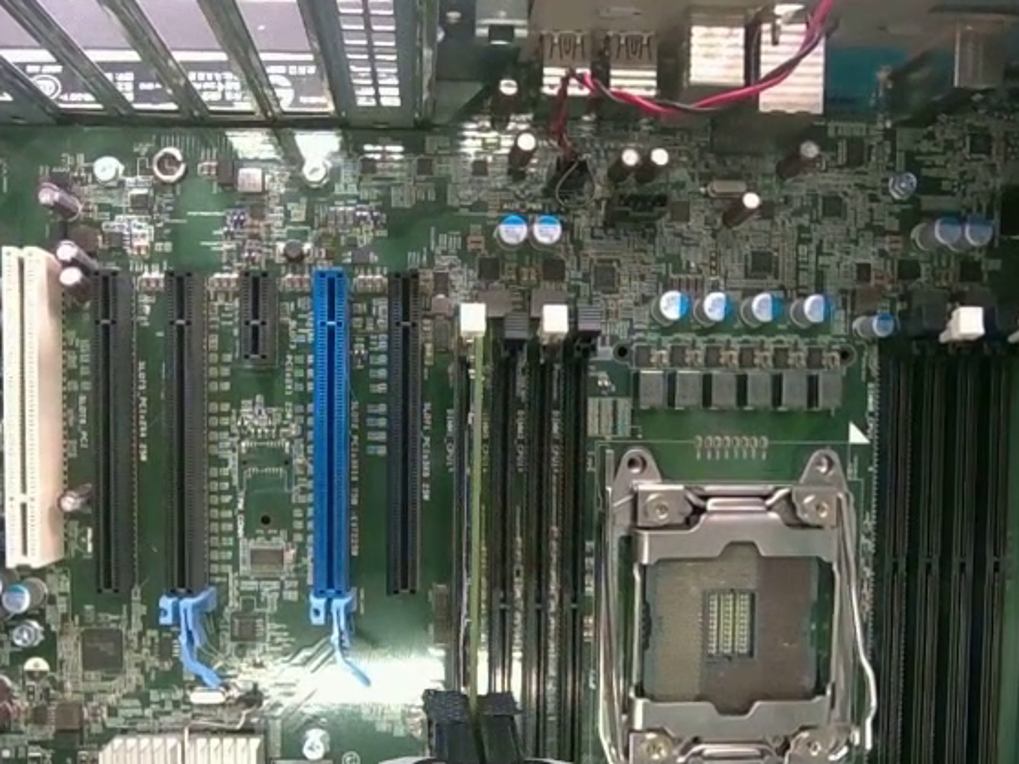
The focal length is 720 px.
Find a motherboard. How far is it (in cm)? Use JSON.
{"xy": [407, 415], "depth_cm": 20.4}
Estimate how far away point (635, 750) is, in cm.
20.9
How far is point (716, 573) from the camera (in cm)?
20.9
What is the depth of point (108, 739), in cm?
20.9
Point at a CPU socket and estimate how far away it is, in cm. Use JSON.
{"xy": [727, 607], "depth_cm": 21.0}
